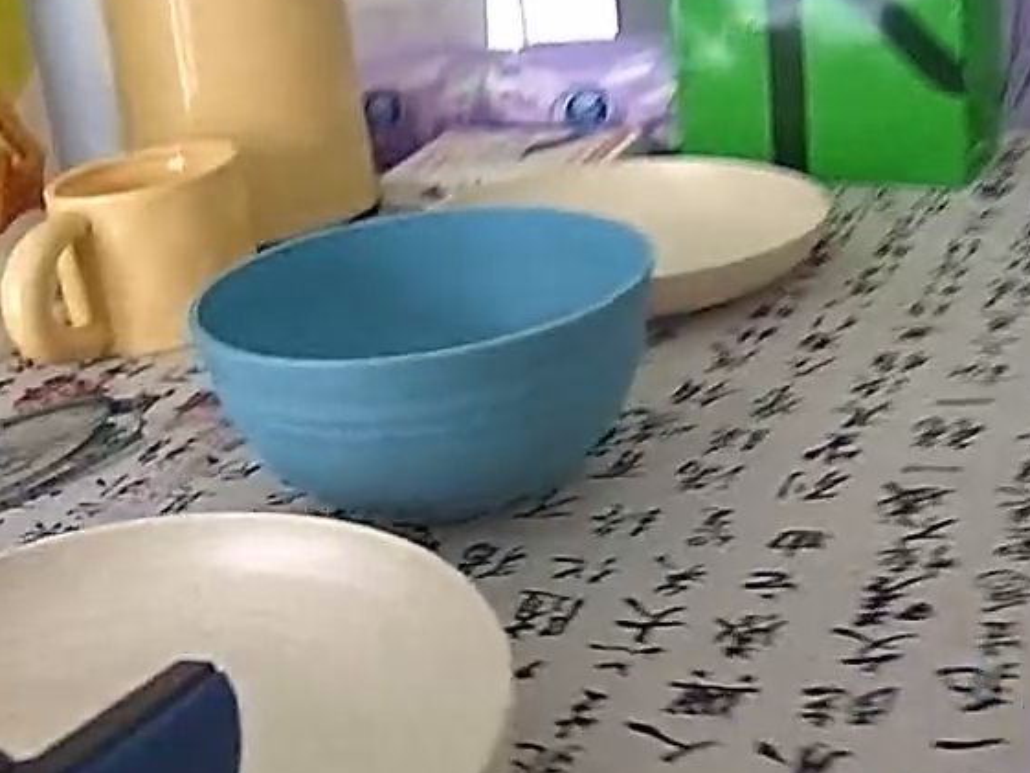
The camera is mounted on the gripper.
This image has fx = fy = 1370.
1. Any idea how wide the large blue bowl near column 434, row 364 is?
About 12.9 cm.
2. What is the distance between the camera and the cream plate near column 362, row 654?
About 33.6 cm.
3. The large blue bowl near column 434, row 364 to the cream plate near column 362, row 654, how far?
About 8.4 cm.
